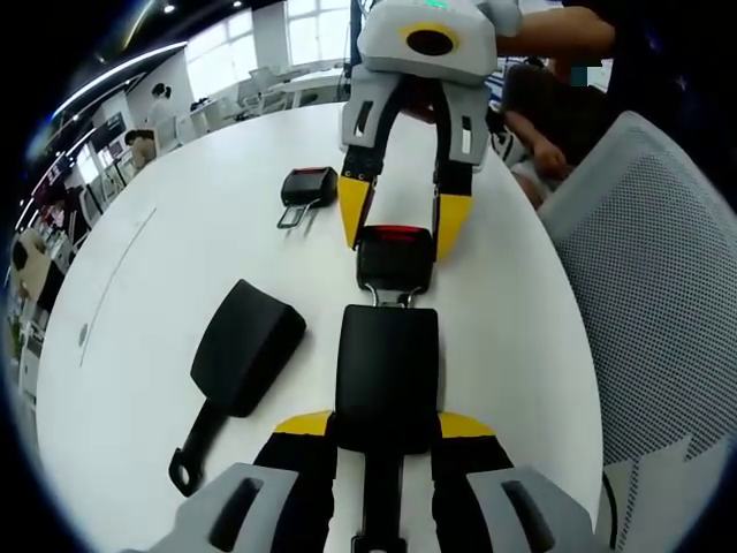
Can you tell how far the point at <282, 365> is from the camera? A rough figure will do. about 14 cm
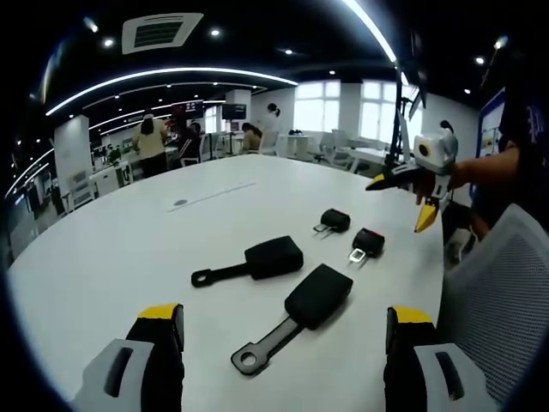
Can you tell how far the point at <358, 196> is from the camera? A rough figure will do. about 52 cm
